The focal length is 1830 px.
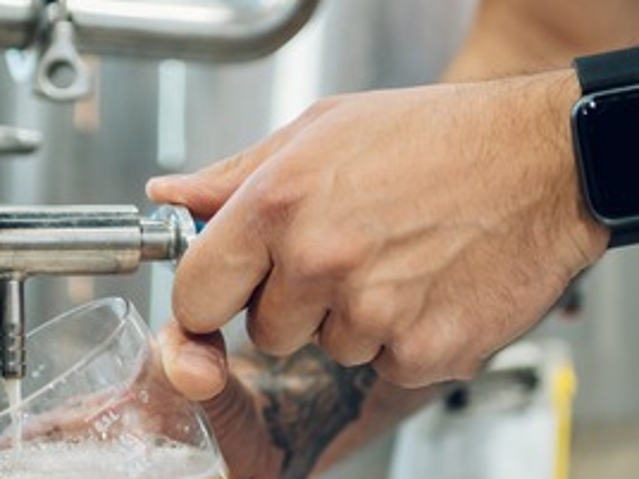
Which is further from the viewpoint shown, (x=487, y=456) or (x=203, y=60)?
(x=487, y=456)

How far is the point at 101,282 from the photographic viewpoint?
1115 millimetres

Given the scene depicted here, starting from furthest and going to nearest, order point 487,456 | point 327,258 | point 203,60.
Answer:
point 487,456 > point 203,60 > point 327,258

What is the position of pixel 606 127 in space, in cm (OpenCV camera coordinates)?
(10, -4, 65)

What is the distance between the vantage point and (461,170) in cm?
64

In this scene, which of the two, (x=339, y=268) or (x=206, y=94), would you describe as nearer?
(x=339, y=268)

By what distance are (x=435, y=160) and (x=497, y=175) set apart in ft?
0.08

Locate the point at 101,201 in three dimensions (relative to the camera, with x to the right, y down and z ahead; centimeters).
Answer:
(-13, -2, 112)

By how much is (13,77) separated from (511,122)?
1.70ft

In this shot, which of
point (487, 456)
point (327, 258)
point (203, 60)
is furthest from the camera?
point (487, 456)

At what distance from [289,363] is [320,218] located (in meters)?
0.27

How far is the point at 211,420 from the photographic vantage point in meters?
0.81

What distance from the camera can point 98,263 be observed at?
0.60 metres

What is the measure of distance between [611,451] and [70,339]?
980mm

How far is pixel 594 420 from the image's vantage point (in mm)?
1530

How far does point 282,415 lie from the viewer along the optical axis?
2.83 ft

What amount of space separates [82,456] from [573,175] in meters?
0.20

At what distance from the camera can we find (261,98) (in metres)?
1.18

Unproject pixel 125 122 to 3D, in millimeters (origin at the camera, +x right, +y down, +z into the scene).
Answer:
(-122, -73, 1146)

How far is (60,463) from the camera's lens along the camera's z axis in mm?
629

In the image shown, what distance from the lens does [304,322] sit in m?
0.65
